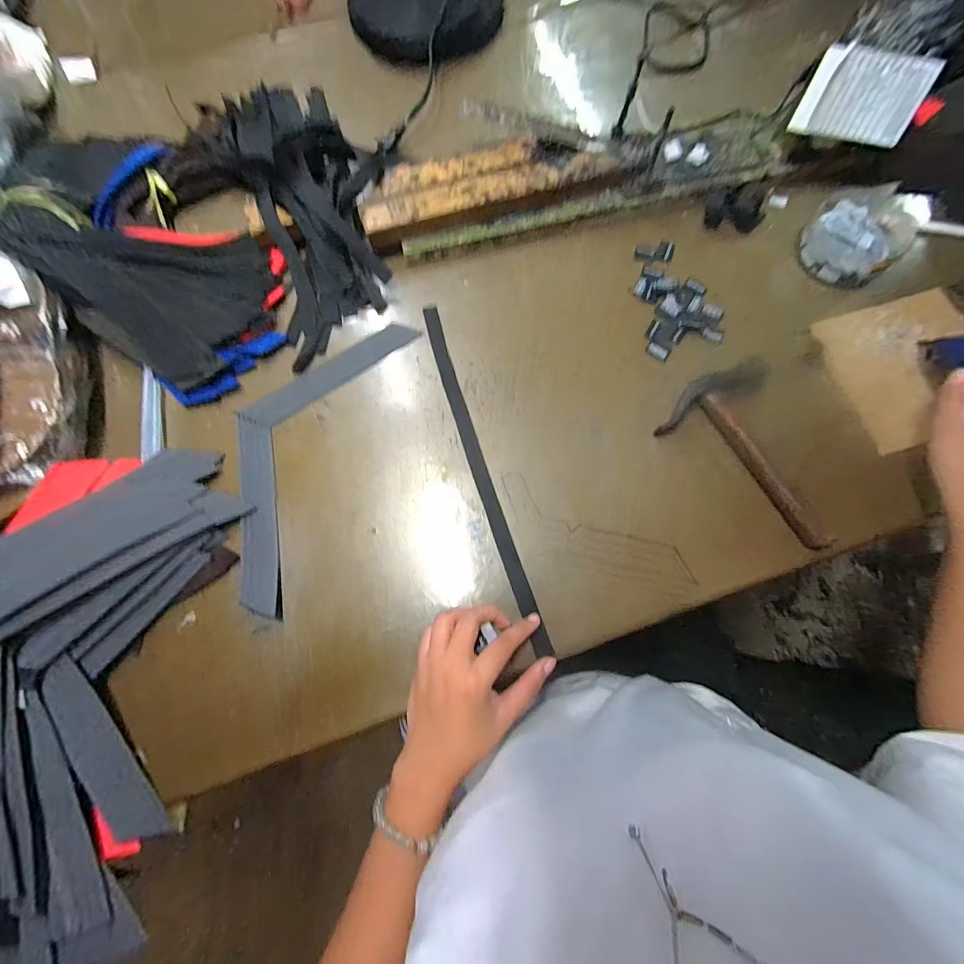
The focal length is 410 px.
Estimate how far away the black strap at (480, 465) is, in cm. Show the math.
Opposite edges: (425, 307), (543, 655)
Real size ≈ 35.8 cm
Apparent size = √((543 - 425)² + (655 - 307)²) = 367 px
Distance from the camera = focal length · real size / apparent size = 410 · 35.8 / 367 = 40.0 cm
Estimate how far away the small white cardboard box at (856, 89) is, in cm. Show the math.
Opposite edges: (786, 130), (944, 61)
Real size ≈ 17.2 cm
Apparent size = √((944 - 786)² + (130 - 61)²) = 172 px
Distance from the camera = focal length · real size / apparent size = 410 · 17.2 / 172 = 41.0 cm
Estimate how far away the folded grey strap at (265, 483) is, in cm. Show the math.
Opposite edges: (395, 323), (252, 614)
Real size ≈ 31.4 cm
Apparent size = √((395 - 252)² + (614 - 323)²) = 324 px
Distance from the camera = focal length · real size / apparent size = 410 · 31.4 / 324 = 39.7 cm
